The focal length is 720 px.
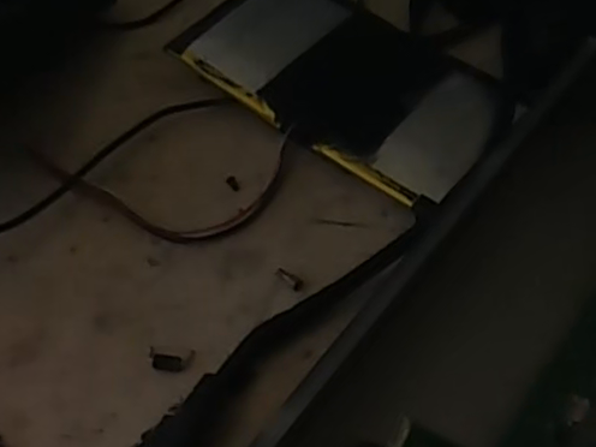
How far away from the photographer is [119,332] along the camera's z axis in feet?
0.844

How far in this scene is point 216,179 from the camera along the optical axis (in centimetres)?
29.8

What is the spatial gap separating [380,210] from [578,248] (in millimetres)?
77

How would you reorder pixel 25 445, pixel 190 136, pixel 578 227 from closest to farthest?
pixel 25 445, pixel 578 227, pixel 190 136

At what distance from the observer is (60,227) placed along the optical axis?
0.930 feet

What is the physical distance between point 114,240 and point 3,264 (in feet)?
0.140

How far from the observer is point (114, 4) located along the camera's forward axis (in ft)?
1.139

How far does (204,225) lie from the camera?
286 mm

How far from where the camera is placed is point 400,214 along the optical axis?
0.944 ft

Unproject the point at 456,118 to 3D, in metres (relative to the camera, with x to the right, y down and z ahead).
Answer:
(0.066, -0.044, 0.297)

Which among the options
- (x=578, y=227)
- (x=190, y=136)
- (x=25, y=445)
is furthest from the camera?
(x=190, y=136)

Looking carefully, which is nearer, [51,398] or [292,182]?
[51,398]

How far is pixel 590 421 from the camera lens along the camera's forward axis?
226mm

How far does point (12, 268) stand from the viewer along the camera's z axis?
27.5cm

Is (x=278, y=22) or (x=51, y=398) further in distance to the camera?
(x=278, y=22)

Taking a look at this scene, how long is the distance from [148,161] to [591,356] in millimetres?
188

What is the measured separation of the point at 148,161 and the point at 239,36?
0.072 m

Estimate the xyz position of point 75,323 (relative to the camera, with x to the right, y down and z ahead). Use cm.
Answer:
(-8.1, 3.6, 26.0)

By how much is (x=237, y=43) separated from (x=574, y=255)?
0.169 metres

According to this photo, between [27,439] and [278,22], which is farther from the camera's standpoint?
[278,22]

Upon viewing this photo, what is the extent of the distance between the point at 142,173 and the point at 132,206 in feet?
0.055

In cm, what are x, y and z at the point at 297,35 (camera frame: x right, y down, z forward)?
(0.0, -8.5, 32.6)

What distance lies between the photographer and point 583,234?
270mm
